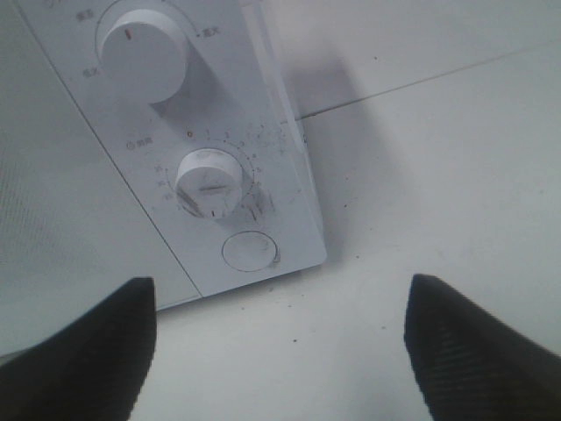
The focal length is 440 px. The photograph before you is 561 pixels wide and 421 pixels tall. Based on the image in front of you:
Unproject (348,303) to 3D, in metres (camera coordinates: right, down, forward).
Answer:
(0.044, 0.071, 0.281)

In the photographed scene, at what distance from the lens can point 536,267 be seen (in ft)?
0.866

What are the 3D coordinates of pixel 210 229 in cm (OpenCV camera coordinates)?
(-4.2, 2.2, 26.7)

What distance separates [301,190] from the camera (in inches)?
10.06

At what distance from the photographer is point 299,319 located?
11.07 inches

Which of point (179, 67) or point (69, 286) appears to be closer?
point (179, 67)

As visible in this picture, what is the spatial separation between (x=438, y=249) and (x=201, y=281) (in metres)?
0.161

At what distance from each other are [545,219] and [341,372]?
0.561 ft

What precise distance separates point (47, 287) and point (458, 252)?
27.0 centimetres

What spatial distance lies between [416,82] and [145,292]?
0.470m

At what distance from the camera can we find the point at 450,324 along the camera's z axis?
0.095 meters

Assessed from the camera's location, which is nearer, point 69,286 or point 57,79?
point 57,79

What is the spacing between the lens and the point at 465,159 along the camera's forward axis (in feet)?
1.210

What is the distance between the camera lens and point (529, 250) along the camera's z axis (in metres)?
0.276

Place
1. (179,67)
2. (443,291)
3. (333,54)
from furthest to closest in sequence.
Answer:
(333,54)
(179,67)
(443,291)

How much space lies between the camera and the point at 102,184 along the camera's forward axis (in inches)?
9.69

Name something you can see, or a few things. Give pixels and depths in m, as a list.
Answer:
- round button [248, 251]: 0.279 m

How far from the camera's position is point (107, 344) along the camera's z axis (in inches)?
3.50
